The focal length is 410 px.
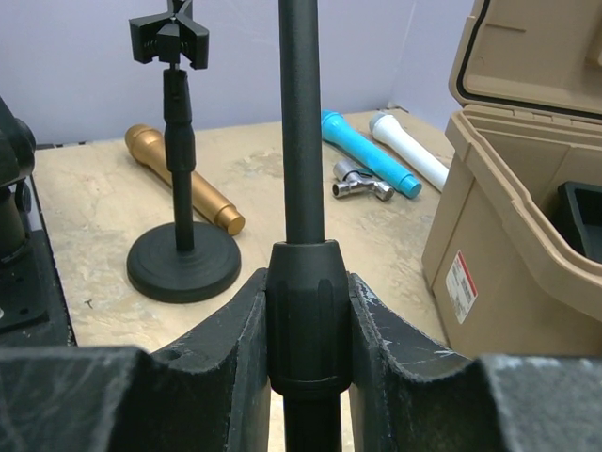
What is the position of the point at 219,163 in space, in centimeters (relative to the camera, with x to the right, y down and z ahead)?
(-11.6, -9.0, 59.2)

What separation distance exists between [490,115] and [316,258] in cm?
32.9

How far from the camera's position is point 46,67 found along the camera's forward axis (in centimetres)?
57.2

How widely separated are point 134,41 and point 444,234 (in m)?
0.303

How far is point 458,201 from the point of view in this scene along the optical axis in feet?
1.175

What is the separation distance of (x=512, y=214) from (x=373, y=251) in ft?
0.759

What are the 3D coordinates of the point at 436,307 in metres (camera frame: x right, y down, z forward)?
(0.138, 0.082, 0.408)

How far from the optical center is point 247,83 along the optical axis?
2.437 feet

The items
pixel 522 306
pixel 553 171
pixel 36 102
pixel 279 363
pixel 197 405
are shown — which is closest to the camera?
pixel 197 405

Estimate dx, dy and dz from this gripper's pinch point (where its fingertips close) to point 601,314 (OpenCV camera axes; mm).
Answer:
(144, 15, 44)

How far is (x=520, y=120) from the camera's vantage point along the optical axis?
0.370m

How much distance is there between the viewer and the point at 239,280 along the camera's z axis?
16.06 inches

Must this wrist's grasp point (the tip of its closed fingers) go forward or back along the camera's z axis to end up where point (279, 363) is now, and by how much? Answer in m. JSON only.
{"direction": "back", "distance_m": 0.040}

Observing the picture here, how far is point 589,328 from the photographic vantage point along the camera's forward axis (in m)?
0.208

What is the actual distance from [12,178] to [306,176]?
0.306 metres

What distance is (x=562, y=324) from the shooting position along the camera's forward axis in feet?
0.717

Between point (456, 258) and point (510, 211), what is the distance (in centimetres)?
11.5

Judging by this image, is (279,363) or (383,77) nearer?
(279,363)

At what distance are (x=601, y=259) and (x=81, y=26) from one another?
2.288 feet

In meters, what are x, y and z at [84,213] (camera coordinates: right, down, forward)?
(-0.241, -0.014, 0.460)

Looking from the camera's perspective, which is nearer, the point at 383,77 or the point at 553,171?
the point at 553,171

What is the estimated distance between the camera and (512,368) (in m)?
0.033

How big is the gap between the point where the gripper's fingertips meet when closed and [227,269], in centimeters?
26.1

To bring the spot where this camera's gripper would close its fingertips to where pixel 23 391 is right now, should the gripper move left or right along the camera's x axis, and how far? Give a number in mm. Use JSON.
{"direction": "left", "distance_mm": 25}

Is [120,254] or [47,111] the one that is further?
[47,111]

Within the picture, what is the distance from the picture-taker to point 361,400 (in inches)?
3.40

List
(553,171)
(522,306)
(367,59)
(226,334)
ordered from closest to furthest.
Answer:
1. (226,334)
2. (522,306)
3. (553,171)
4. (367,59)
